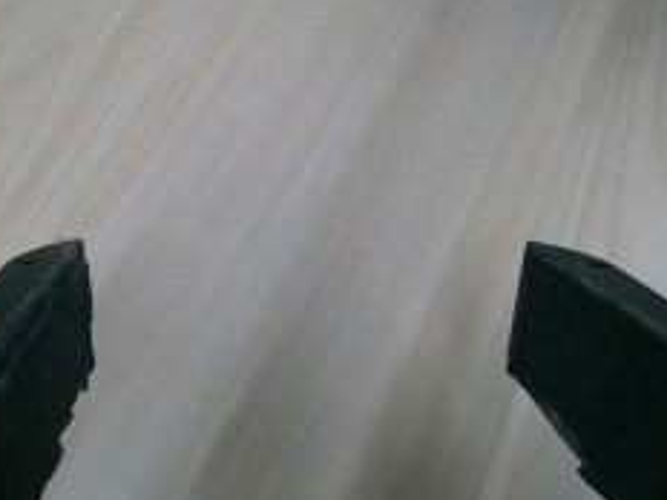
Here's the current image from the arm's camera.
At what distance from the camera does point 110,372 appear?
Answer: The depth is 13.9 centimetres.
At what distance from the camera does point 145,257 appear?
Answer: The depth is 15.2 centimetres.
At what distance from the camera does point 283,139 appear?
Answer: The depth is 16.4 centimetres.
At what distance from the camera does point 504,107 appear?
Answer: The depth is 16.4 centimetres.
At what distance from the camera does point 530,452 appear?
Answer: The depth is 12.9 centimetres.
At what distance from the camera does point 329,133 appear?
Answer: The depth is 16.4 centimetres.
